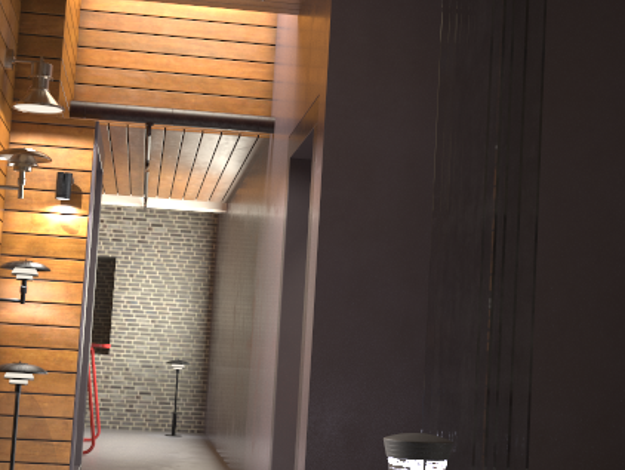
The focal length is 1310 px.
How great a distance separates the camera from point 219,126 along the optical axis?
30.0 ft

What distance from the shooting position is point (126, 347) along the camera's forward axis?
15578 mm

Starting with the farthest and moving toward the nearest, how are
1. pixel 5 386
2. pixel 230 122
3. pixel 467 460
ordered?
pixel 230 122, pixel 5 386, pixel 467 460

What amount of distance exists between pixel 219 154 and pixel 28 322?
119 inches

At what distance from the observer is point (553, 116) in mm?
6662

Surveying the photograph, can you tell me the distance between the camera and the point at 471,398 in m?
5.33

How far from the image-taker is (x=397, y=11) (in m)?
6.61

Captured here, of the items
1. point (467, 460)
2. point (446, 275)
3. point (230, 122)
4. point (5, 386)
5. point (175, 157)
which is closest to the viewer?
point (467, 460)

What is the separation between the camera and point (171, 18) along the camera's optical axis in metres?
9.50

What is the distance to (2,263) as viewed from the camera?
25.6 feet

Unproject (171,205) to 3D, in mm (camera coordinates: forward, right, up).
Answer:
(14110, -1519, 320)

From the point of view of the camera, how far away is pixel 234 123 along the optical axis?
360 inches

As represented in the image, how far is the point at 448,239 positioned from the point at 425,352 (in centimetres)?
62

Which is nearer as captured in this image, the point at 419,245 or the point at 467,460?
the point at 467,460

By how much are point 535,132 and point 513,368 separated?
986 mm

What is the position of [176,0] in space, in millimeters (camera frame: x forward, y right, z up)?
(7942, -821, 1419)

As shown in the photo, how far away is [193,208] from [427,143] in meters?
7.84

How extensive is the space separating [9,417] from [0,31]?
7.43 feet

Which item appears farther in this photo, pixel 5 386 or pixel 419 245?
pixel 5 386

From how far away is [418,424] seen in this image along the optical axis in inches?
254

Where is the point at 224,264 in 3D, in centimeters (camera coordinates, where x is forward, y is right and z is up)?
(1385, -93, -31)

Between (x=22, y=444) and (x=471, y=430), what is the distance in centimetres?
339

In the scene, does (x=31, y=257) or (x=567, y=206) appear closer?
(x=567, y=206)
